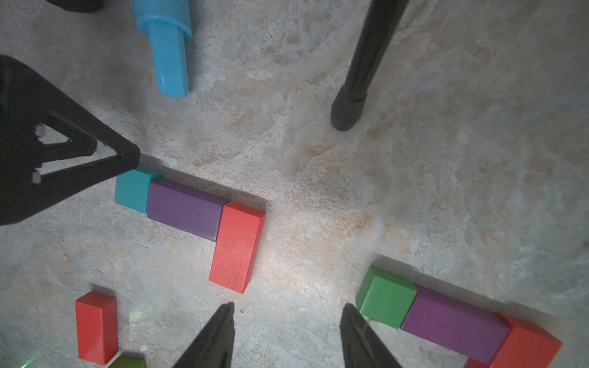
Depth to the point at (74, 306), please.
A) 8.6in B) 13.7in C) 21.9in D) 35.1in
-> A)
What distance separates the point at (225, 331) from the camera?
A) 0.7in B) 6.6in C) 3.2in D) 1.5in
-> C)
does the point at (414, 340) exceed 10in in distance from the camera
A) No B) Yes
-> A)
